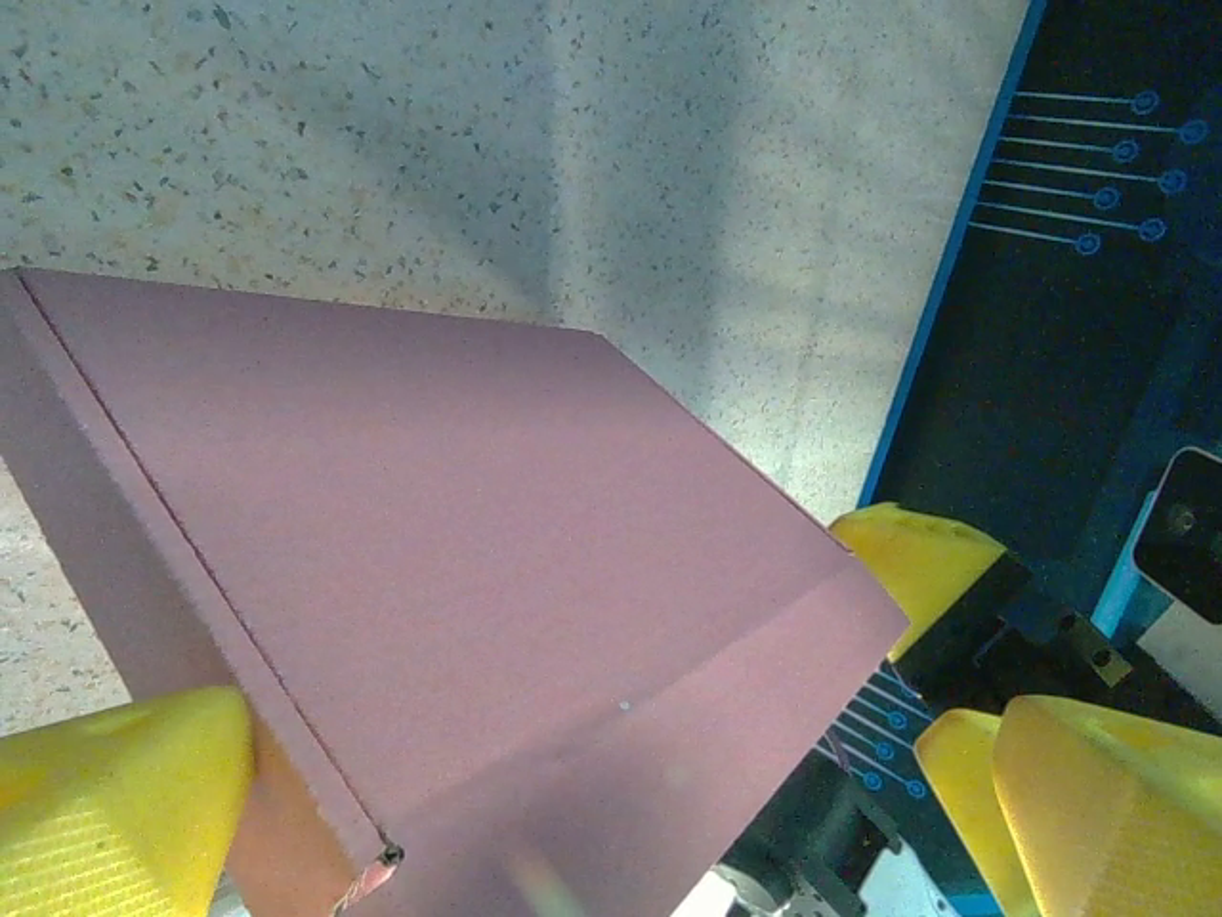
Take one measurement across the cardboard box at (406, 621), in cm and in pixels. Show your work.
True size ≈ 16.7 cm
Edges: (76, 585), (867, 673)
Size in pixels = √((867 - 76)² + (673 - 585)²) = 796 px
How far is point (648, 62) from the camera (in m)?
0.285
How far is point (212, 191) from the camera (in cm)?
18.7
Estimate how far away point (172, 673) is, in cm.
10.8
